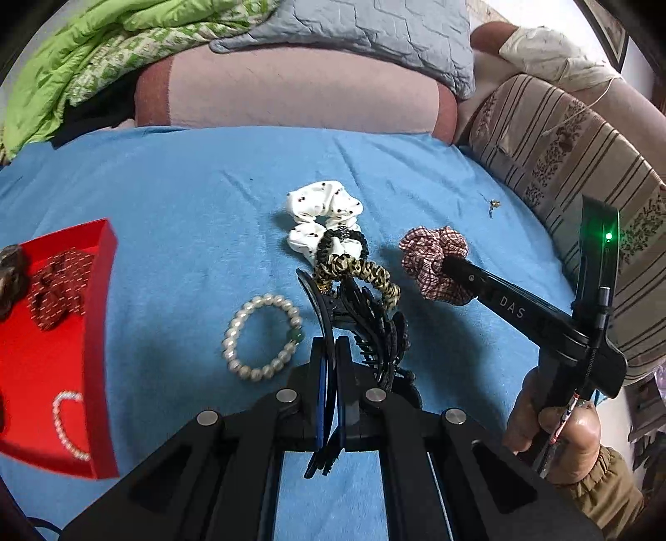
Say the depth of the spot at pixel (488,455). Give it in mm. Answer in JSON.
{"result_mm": 47}

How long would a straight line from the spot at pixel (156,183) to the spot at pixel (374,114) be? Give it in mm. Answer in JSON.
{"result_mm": 467}

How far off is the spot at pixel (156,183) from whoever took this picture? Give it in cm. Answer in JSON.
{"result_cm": 27.0}

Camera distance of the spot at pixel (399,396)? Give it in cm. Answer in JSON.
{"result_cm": 7.7}

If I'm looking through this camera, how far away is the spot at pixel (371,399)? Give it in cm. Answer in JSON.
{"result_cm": 7.6}

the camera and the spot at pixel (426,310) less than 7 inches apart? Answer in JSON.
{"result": false}

